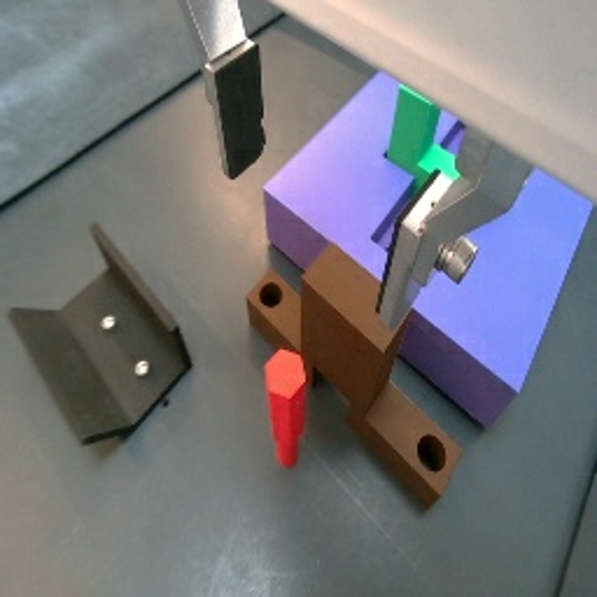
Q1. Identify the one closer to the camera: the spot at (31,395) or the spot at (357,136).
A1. The spot at (31,395)

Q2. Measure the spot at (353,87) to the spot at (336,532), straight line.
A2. 16.3 inches

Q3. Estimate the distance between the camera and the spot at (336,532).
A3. 9.8 inches

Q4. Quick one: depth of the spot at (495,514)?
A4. 10.0 inches

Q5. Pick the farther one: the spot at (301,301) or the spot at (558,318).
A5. The spot at (558,318)

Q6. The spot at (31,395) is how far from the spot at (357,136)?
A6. 13.3 inches

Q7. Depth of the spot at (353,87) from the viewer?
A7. 19.2 inches

